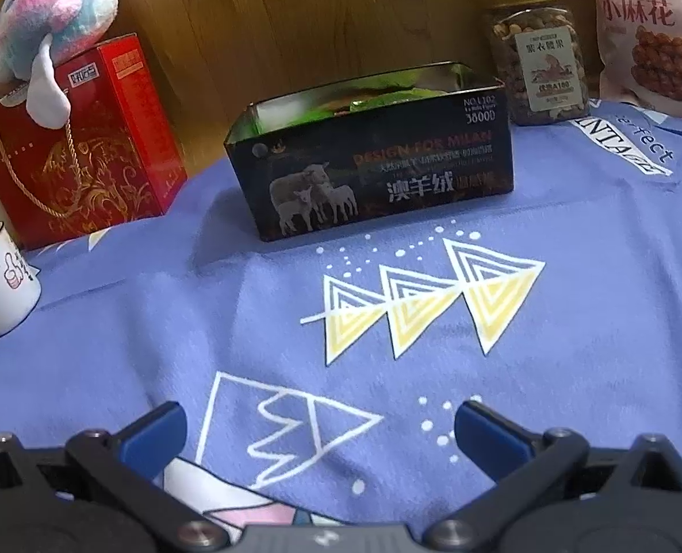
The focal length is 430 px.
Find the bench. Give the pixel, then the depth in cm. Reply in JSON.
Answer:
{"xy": [604, 278], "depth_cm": 21.4}

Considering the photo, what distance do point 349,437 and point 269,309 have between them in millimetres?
103

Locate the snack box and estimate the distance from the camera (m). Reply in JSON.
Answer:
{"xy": [373, 169], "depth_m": 0.292}

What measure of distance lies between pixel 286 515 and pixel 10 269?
1.126ft

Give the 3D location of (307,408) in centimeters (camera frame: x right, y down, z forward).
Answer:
(-1.6, 6.3, 19.8)

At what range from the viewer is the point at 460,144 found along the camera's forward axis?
0.282 metres

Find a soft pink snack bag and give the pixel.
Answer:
(672, 25)

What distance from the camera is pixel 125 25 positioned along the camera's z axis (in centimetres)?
39.2

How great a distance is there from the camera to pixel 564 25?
33.8cm

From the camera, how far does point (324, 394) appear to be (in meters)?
0.203

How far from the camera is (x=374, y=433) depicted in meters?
0.182

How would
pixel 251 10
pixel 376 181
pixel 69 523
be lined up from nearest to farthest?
1. pixel 69 523
2. pixel 376 181
3. pixel 251 10

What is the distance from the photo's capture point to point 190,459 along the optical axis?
0.182 metres

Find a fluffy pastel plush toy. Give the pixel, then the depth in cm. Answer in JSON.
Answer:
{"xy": [43, 43], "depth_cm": 27.3}

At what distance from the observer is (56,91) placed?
0.962 feet

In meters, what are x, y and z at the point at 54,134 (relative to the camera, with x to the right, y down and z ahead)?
(-0.289, -0.151, 0.347)

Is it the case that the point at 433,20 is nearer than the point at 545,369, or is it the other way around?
the point at 545,369

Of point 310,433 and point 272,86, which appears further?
point 272,86

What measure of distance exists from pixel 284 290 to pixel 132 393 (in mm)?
115

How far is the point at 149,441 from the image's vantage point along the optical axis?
0.104 meters

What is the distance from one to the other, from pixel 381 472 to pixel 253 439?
0.212ft

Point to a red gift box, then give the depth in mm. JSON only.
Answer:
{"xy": [79, 151], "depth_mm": 366}
